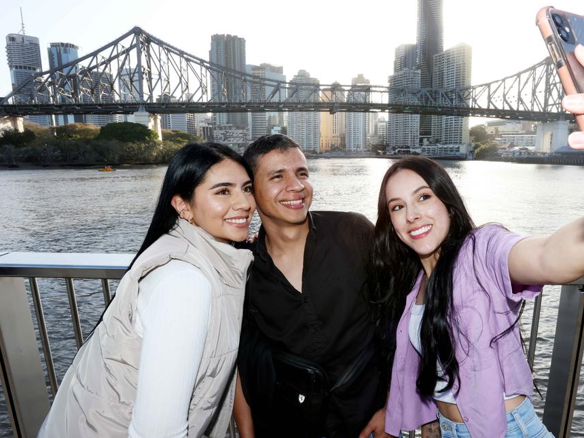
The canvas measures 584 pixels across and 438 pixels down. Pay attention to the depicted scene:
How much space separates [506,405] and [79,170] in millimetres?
48848

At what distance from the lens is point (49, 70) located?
49.9m

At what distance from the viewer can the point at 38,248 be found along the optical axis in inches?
593

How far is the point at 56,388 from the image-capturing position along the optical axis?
1.80 m

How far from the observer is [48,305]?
8592mm

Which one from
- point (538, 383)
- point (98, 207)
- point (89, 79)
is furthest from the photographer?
point (89, 79)

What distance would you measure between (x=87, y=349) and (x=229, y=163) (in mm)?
677

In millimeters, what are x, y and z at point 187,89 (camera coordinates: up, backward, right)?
(14709, -53724, -11935)

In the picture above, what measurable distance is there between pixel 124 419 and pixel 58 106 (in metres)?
49.3

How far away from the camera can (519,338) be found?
1.31 m

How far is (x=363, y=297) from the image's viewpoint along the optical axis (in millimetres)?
1604

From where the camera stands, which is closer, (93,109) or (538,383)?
(538,383)

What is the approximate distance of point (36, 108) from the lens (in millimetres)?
45499

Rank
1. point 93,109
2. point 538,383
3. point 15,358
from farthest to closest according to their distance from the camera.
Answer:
point 93,109 → point 538,383 → point 15,358

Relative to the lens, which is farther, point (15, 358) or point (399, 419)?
point (15, 358)

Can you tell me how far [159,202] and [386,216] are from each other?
2.38 feet

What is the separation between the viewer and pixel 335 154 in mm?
74939

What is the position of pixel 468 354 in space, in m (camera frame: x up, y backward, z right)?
(-0.38, -1.25, 0.49)

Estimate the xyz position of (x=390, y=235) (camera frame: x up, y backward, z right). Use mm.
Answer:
(-58, -1556, 336)

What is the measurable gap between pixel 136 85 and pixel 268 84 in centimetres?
2156

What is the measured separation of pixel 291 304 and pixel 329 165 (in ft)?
182

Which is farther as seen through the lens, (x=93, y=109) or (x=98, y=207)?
(x=93, y=109)

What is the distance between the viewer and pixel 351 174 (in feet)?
130
